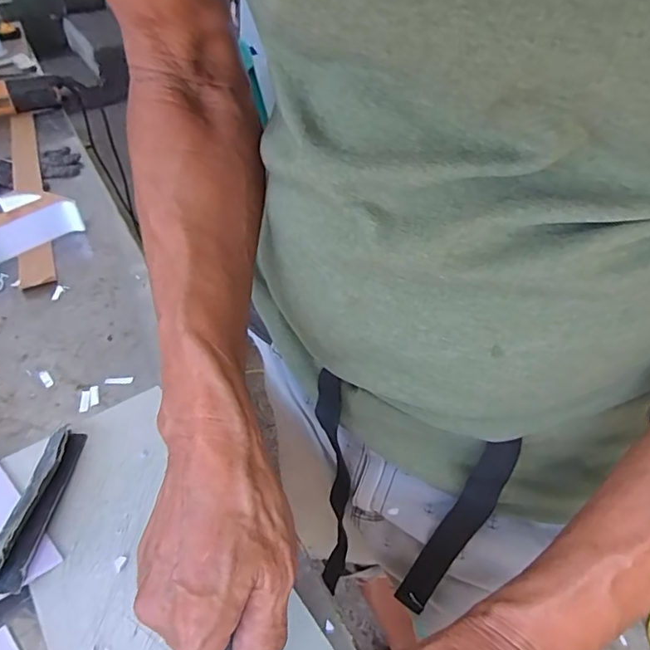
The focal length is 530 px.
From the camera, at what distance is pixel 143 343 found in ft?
1.704

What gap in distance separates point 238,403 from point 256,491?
4.4 centimetres

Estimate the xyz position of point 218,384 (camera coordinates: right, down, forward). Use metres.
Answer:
(-0.052, 0.031, 0.260)

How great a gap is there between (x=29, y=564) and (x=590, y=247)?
37.0cm

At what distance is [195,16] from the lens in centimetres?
30.4

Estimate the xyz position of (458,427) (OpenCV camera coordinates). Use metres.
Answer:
(0.079, 0.062, 0.309)

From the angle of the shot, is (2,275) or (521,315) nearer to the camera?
(521,315)

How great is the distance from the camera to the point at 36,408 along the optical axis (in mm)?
460

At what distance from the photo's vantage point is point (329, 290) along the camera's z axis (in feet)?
0.925

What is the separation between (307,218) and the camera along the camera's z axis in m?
0.284

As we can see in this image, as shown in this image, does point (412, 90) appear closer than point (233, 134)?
Yes

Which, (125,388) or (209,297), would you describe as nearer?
(209,297)

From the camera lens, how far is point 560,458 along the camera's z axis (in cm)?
35.5

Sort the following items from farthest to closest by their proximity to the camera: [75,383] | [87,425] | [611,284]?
[75,383]
[87,425]
[611,284]

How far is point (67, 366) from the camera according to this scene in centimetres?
50.0

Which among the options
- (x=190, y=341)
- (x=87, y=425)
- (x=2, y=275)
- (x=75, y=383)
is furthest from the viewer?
(x=2, y=275)

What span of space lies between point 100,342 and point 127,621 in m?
0.291

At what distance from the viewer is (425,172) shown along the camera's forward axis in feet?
0.764

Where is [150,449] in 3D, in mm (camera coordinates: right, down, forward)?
(-137, 100, 411)

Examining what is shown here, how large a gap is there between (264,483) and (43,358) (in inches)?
13.99

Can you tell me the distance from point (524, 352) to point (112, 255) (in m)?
0.556

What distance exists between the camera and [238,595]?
227 mm

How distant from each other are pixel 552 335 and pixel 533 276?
3.8 cm
